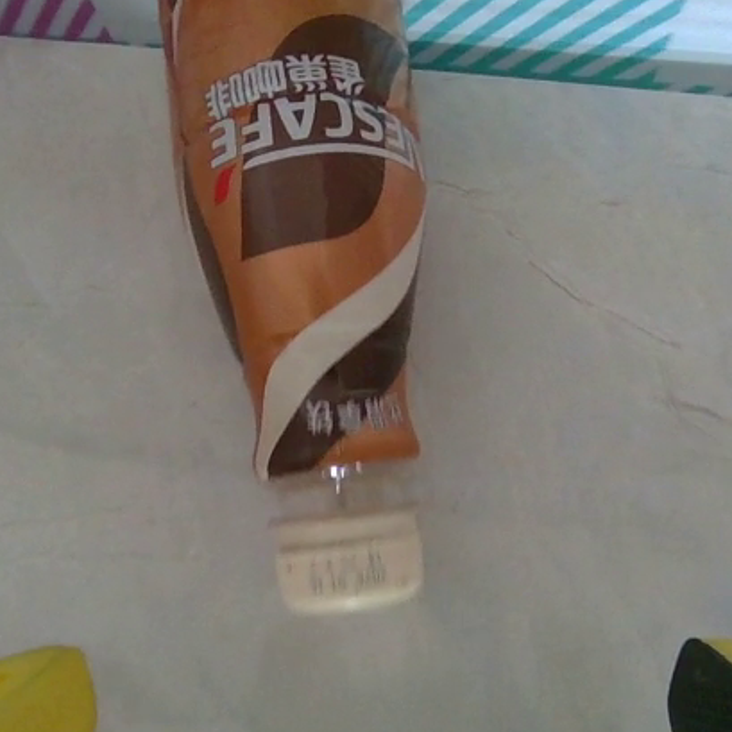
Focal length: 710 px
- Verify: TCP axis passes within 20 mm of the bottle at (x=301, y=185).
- No.
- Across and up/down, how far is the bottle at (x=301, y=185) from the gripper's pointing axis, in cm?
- Left: 1.6 cm / up: 5.2 cm.
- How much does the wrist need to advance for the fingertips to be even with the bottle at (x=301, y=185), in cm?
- Approx. 8.0 cm.
